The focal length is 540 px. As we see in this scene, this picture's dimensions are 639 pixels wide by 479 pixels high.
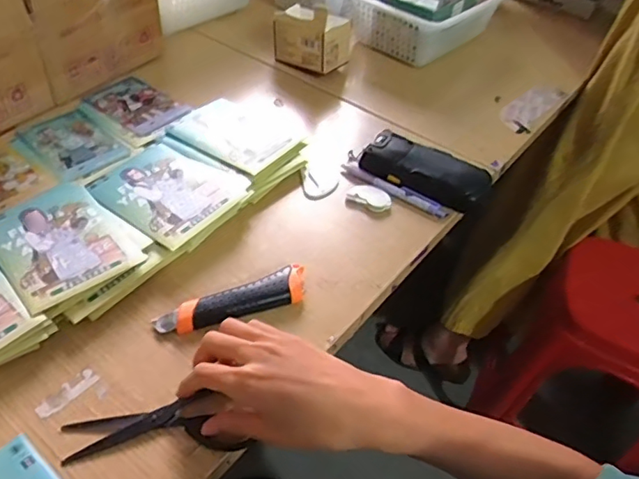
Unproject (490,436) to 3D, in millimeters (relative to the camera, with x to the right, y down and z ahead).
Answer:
(128, 148, 412)

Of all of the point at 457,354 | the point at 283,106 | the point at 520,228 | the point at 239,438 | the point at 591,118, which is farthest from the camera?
the point at 457,354

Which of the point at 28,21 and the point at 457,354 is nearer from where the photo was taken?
the point at 28,21

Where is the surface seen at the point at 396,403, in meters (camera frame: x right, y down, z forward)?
(0.055, 0.117, 0.390)

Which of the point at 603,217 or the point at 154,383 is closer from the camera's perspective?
the point at 154,383

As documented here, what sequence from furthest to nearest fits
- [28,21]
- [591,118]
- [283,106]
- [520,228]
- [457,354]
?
1. [457,354]
2. [520,228]
3. [591,118]
4. [283,106]
5. [28,21]

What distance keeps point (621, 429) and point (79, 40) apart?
55.31 inches

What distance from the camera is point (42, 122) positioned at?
0.688 meters

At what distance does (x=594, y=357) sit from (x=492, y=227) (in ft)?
0.998

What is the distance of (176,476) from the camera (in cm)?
40.0

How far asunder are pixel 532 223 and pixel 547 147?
171 millimetres

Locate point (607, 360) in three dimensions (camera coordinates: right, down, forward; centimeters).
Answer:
(48.3, 20.5, 93.1)

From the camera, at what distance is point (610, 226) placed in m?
1.131

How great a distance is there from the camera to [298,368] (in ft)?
1.257

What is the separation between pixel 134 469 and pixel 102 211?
0.262m

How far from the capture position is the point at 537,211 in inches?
41.53

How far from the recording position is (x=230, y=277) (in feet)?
1.772

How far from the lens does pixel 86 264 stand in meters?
0.495

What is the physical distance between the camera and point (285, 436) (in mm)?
378

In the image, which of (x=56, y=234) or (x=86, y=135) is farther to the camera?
(x=86, y=135)

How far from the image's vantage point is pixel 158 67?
876 millimetres

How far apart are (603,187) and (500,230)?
0.655ft

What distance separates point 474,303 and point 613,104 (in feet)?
1.529
